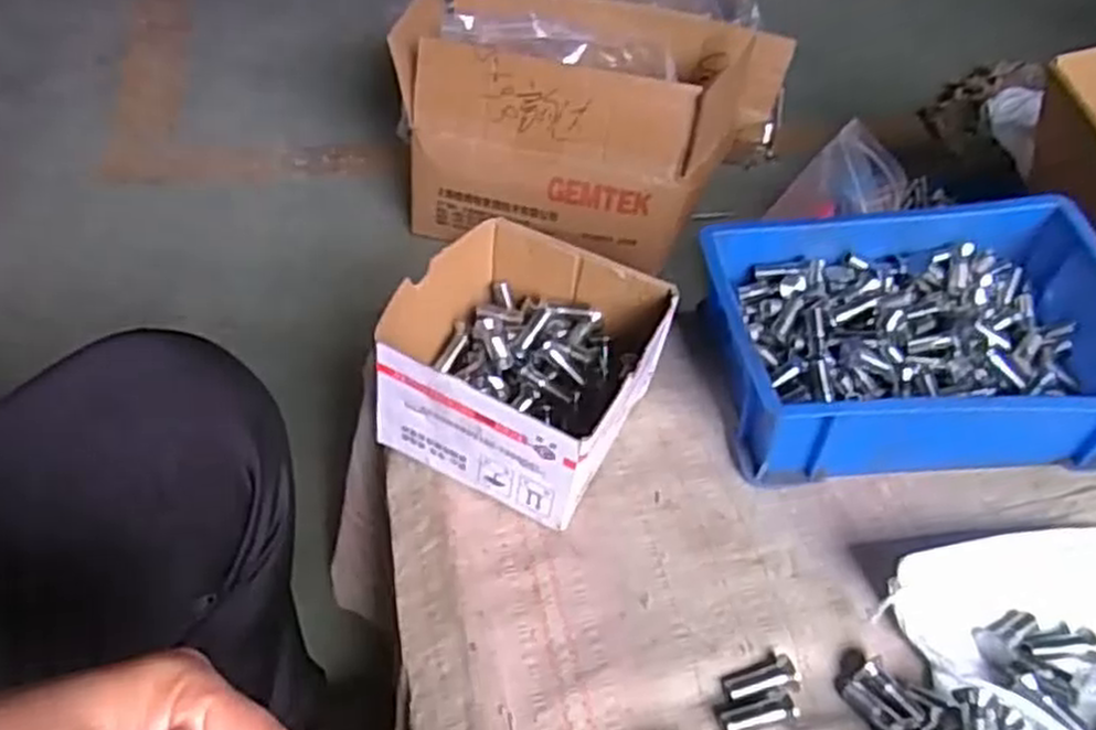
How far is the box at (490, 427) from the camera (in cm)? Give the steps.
Opposite edges: (568, 243), (450, 479)
Real size ≈ 15.8 cm
Size in pixels = √((568 - 450)² + (479 - 243)²) = 264 px
Focal length ≈ 870 px
Depth = focal length · real size / size in pixels = 870 · 15.8 / 264 = 52.1 cm
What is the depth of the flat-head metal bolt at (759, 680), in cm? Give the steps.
Opposite edges: (721, 686), (794, 665)
Real size ≈ 3.9 cm
Size in pixels = √((794 - 721)² + (686 - 665)²) = 76 px
Depth = focal length · real size / size in pixels = 870 · 3.9 / 76 = 44.6 cm
